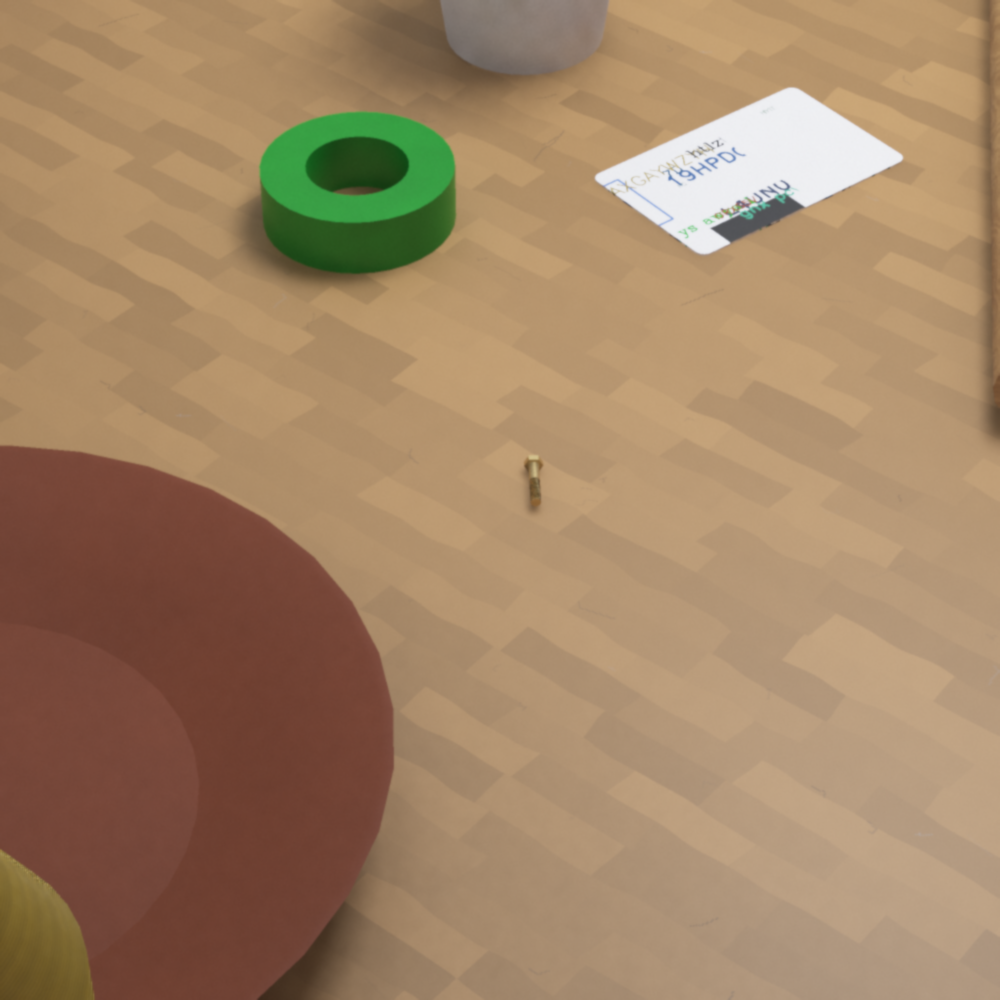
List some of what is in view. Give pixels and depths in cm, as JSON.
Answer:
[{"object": "card", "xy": [747, 170], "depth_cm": 86.2}]

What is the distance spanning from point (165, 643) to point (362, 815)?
0.091m

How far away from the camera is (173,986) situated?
0.600 metres

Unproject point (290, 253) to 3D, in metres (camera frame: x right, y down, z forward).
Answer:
(-0.064, -0.075, 0.827)

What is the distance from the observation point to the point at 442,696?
68.8 cm

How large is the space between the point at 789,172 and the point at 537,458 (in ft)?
0.543

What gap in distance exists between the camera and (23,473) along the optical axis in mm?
722

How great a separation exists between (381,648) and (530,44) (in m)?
0.275

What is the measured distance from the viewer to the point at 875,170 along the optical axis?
0.861 metres

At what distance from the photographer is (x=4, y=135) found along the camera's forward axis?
2.890 ft

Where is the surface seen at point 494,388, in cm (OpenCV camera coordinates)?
(-0.2, -3.2, 78.1)

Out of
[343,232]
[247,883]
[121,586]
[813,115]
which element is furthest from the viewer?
[813,115]

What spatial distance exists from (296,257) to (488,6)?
0.399 feet

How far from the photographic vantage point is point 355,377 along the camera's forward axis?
785mm

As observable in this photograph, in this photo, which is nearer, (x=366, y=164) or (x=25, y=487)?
(x=25, y=487)

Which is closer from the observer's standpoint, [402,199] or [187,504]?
[187,504]

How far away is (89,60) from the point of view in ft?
3.001

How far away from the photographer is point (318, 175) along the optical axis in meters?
0.847
